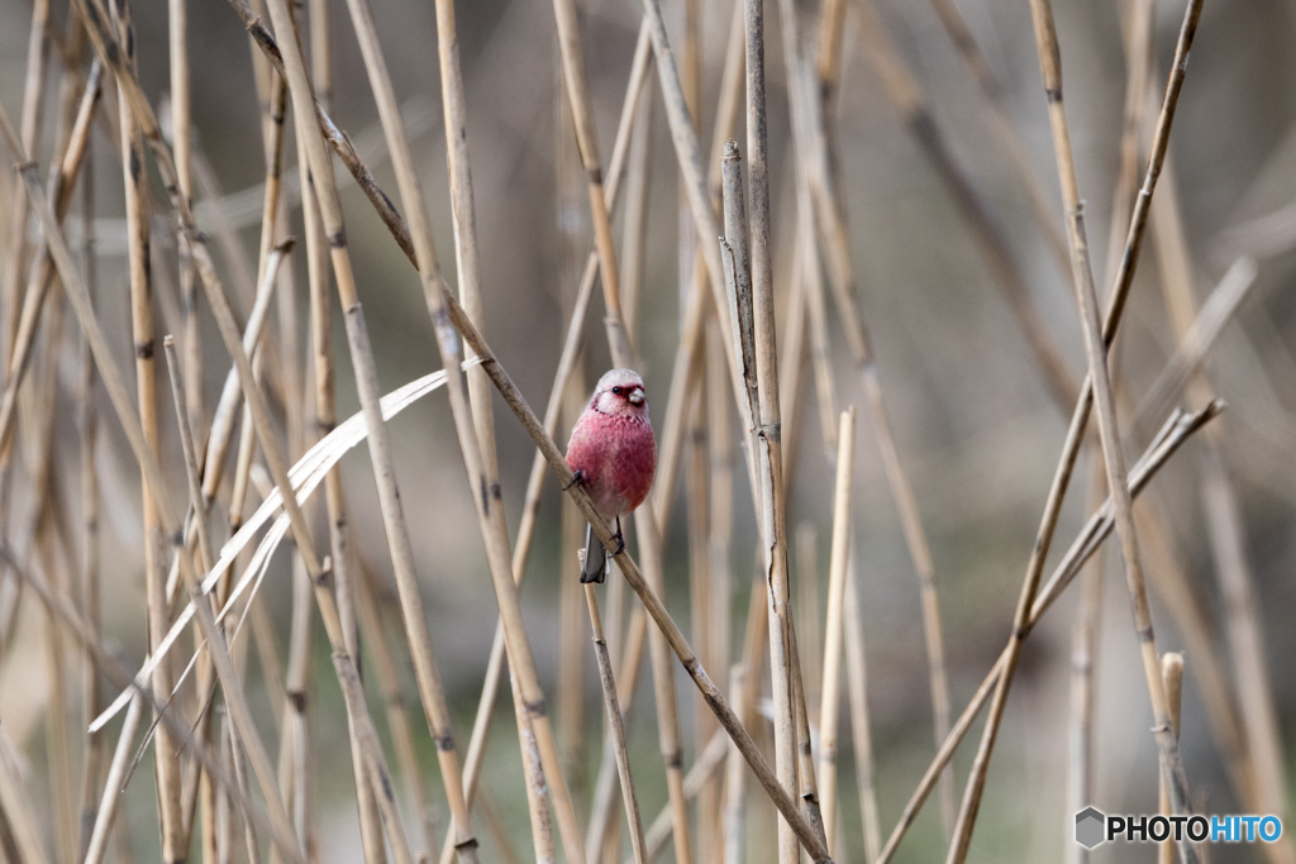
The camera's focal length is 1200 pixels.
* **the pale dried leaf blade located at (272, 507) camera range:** 72.6cm.
